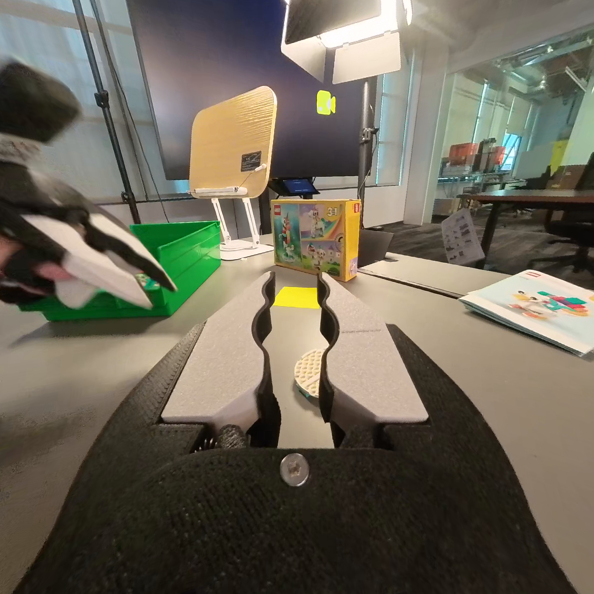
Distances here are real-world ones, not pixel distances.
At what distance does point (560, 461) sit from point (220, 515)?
224 mm

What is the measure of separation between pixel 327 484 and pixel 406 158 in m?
5.73

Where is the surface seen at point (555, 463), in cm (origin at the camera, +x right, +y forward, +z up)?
(16.3, 15.7, -10.5)

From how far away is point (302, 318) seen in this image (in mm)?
344

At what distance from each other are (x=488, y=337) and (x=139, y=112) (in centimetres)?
321.7

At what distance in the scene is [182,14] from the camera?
3.975ft

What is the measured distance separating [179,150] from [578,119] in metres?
6.24

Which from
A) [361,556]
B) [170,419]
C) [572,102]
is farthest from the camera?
[572,102]

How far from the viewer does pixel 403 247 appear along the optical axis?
134.47 inches

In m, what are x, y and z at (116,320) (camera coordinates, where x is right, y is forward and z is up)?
(-0.262, 0.363, -0.034)

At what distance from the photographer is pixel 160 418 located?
6.4cm

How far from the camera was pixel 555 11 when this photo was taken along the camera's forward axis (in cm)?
306.9

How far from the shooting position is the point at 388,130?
4263 mm

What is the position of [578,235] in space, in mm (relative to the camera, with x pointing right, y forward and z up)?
(2194, 1941, 476)

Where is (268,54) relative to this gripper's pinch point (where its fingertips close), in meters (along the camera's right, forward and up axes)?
(-0.167, 1.321, 1.423)

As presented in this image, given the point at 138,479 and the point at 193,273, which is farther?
the point at 193,273

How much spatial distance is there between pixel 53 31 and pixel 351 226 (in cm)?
310.2

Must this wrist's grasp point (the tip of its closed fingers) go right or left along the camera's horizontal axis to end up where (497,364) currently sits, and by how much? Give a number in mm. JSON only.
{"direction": "right", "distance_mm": 196}

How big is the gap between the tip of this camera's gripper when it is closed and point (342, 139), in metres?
2.19

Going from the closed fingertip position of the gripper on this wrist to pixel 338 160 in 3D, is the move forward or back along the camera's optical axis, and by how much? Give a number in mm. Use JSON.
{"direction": "forward", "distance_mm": 1819}

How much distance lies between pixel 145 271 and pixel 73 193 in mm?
99

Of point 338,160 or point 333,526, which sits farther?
point 338,160

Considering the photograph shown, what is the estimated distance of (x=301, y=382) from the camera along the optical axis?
0.22 meters

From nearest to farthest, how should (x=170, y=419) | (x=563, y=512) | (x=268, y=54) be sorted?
(x=170, y=419) < (x=563, y=512) < (x=268, y=54)

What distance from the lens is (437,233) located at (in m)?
4.14

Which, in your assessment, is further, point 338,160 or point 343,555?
point 338,160

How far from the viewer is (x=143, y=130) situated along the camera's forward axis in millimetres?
2405
